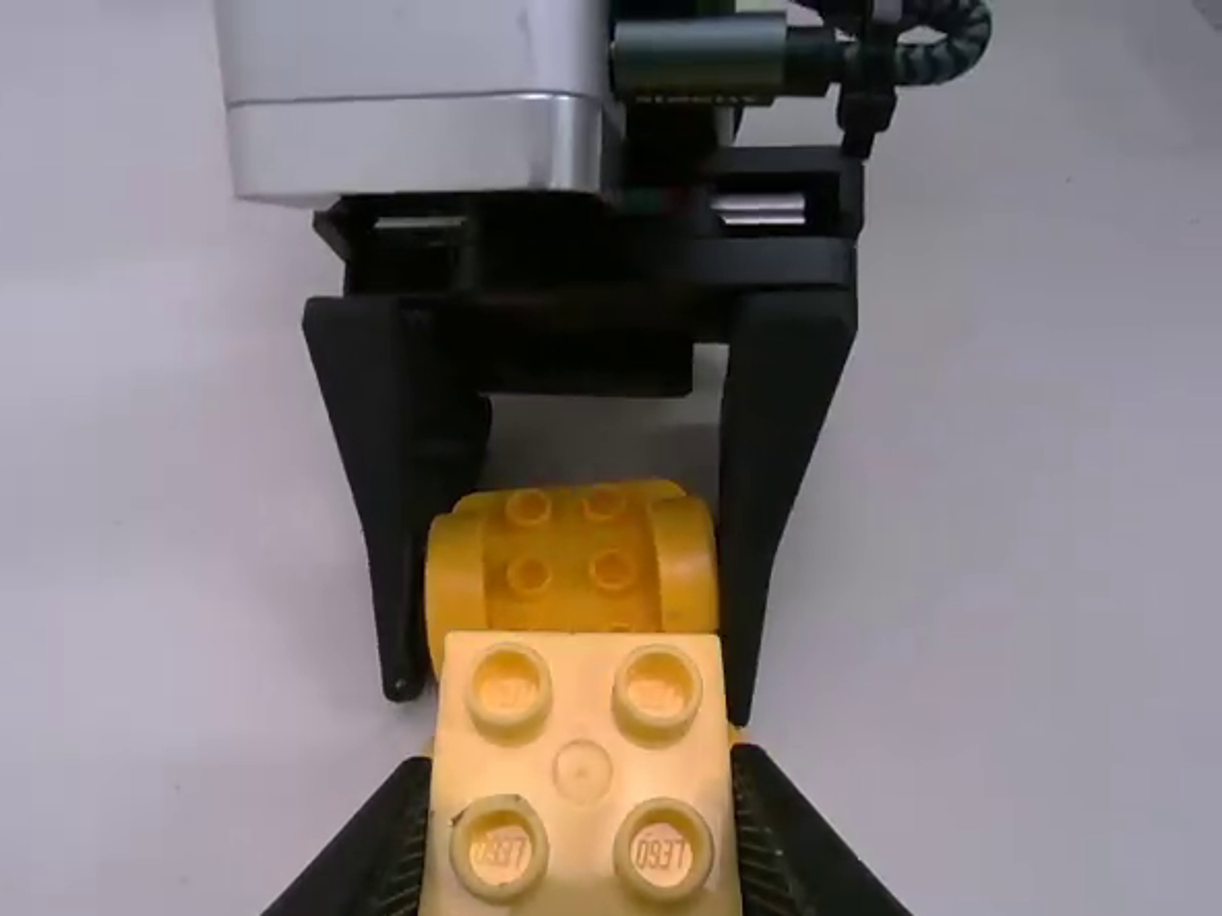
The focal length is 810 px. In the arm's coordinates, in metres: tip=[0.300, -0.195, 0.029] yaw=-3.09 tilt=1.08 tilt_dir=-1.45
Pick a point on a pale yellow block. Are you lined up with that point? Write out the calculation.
Pale yellow block: pixel (582, 892)
Going straight down, the gripper lands at: (582, 796)
Error right in the image ≈ 0.001 m
Error up in the image ≈ -0.013 m
Image right, in the arm's axes = (cos(yaw), sin(yaw)) = (cos(-3.09), sin(-3.09)) = (-0.999, -0.052)
Image up, in the arm's axes = (-sin(yaw), cos(yaw)) = (0.052, -0.999)
Move = error right × image right + error up × image up = 0.001 × (-0.999, -0.052) + (-0.013) × (0.052, -0.999) = (-0.002, 0.013) m
Goal = tip + move = (0.300, -0.195) + (-0.002, 0.013) = (0.298, -0.182) m
Distance to move = √((-0.002)² + 0.013²) = 0.013 m
Lined up (within 0.02 m)? 0.013 < 0.02, so yes
